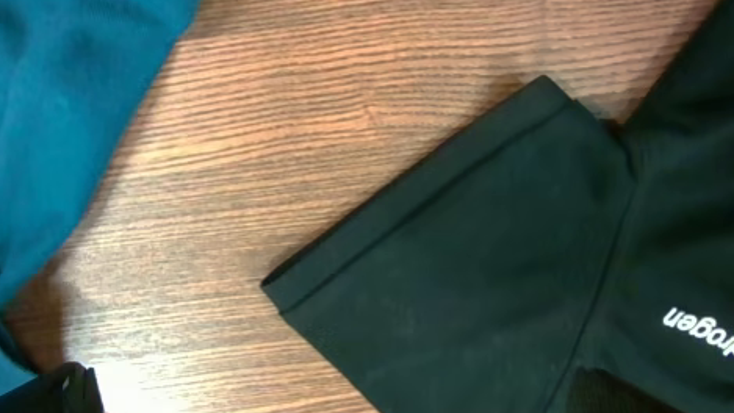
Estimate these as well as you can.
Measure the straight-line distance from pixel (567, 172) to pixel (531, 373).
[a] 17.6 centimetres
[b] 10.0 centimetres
b
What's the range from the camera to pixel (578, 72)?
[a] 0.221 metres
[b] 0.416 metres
a
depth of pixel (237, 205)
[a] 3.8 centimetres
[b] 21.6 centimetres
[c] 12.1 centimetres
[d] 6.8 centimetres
b
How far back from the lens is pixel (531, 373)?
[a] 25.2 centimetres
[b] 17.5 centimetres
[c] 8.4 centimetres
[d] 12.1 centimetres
a
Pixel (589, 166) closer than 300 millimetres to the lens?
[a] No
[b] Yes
b
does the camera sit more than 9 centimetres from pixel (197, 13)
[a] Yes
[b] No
a
